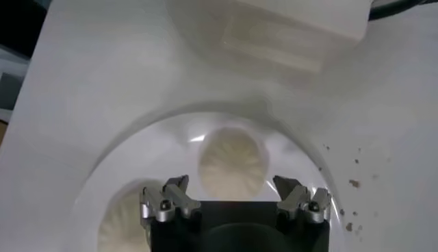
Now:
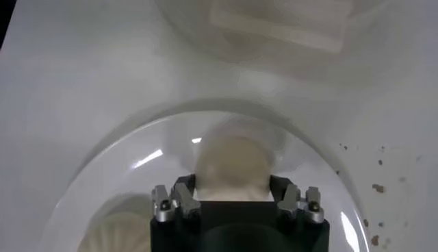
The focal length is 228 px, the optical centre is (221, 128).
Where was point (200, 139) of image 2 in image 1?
[203, 136]
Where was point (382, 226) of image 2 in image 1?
[356, 214]
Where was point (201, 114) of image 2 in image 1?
[206, 115]
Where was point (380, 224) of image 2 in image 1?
[354, 213]
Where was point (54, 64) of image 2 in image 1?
[78, 67]
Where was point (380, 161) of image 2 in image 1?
[356, 161]
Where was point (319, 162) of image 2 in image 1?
[304, 159]
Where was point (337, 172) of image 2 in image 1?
[320, 169]
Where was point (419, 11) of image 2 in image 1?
[394, 33]
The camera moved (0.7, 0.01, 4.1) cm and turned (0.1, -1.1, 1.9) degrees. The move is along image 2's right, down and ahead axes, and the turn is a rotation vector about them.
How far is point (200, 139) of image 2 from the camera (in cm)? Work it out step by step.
Same point in image 1: (203, 136)
Lens distortion: small
Corrected for the turn = (203, 136) rotated by (-0.1, 1.1, -1.9) degrees = (208, 137)
Disparity in x = 208 - 200 = 8 px, too small to triangulate
Estimated depth ≈ 23.4 cm
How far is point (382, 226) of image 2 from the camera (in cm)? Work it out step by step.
Same point in image 1: (356, 214)
Lens distortion: small
Corrected for the turn = (356, 214) rotated by (-0.1, 1.1, -1.9) degrees = (365, 211)
Disparity in x = 365 - 382 = -17 px
Pixels from centre = 365 - 221 = 144 px
Depth = (focal length × move right - pixels from centre × move ahead) / disparity = (228 × 0.7 - 144 × 4.1) / (-17) = (159.6 - 590.4) / (-17) = -430.8 / (-17) = 25.3 cm
